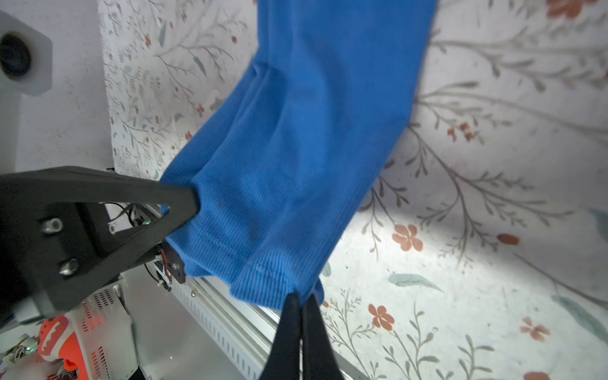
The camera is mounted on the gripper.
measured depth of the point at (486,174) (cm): 11
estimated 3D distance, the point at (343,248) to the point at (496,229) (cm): 9
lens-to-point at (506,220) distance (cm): 11
